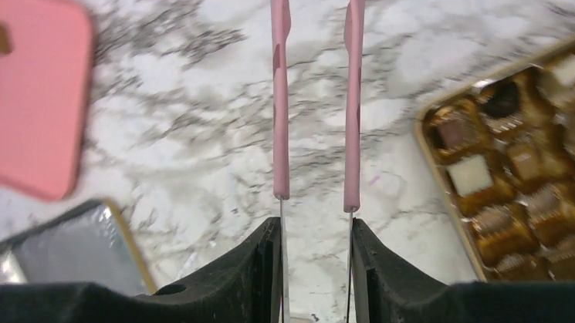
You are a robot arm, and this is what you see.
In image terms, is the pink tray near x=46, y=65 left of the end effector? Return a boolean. True
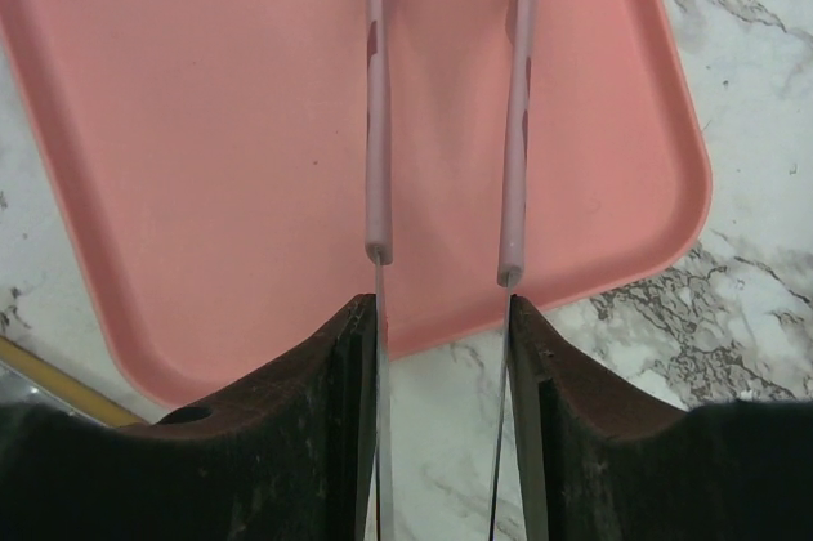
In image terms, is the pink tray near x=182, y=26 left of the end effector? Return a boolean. True
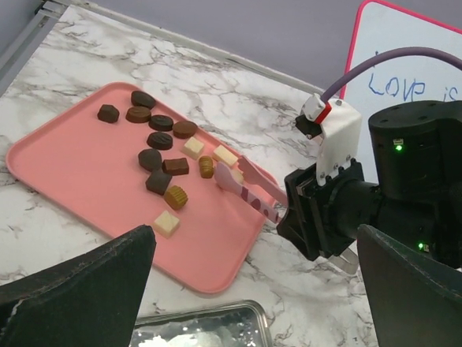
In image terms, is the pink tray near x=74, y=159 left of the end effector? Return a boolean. True
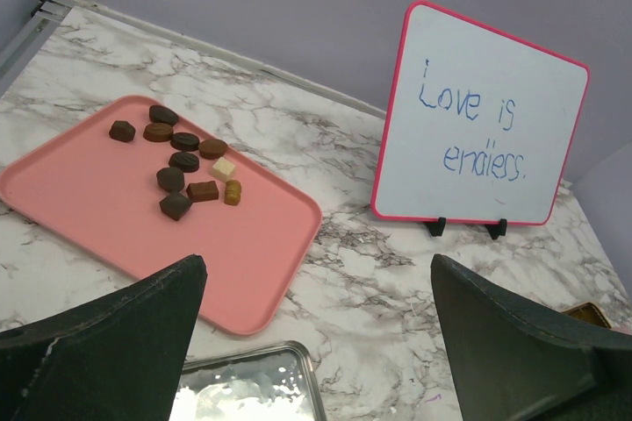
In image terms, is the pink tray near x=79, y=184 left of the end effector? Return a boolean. True
